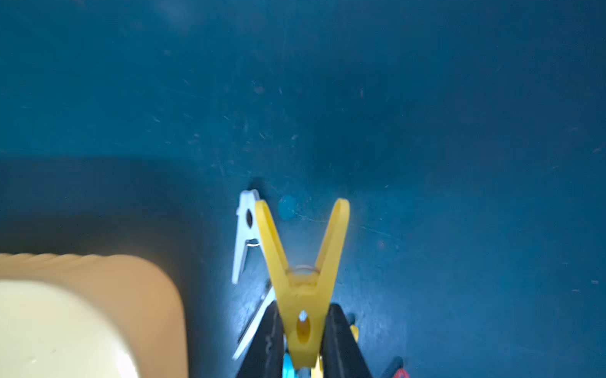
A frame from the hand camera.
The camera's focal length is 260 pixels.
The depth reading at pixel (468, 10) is 15.8 cm.
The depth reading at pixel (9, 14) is 15.6 cm.
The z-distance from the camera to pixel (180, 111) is 16.2 cm.
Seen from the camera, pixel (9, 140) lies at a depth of 16.3 cm.
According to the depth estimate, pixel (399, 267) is 17.1 cm from the camera.
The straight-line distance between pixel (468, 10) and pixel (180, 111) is 18.8 cm.
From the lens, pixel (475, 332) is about 17.5 cm away.
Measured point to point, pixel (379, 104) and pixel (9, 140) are 24.8 cm apart.
